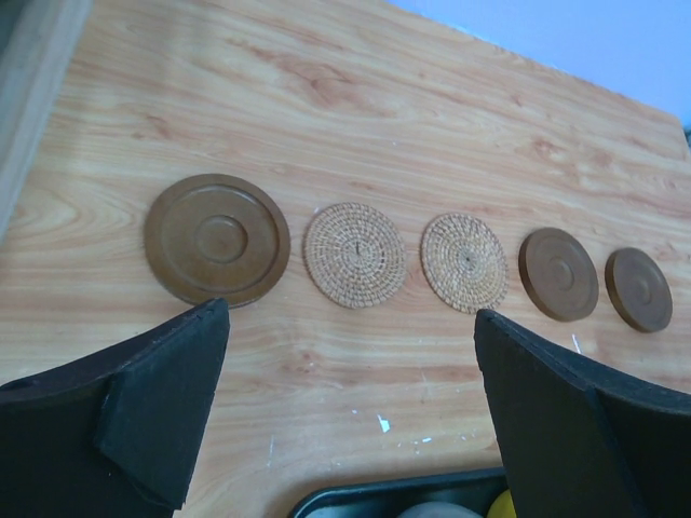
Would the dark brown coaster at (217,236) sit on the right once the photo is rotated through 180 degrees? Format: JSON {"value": "yes"}
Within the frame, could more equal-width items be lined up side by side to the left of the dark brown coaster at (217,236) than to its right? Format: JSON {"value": "no"}
